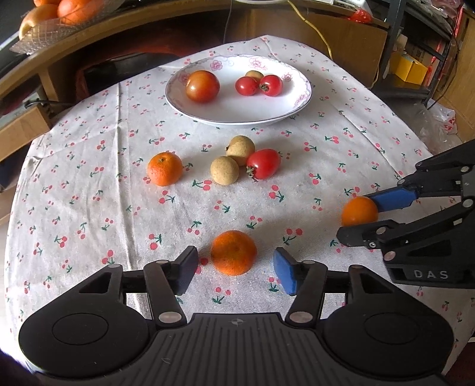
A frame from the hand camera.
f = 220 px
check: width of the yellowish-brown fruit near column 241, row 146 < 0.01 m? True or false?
False
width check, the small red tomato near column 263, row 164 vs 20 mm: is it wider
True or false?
True
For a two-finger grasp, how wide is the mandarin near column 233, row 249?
Maybe 3.1 cm.
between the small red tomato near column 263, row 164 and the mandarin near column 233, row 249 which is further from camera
The farther one is the small red tomato.
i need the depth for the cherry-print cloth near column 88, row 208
19.0 cm from the camera.
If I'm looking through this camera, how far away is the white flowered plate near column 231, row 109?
Roughly 25.7 cm.
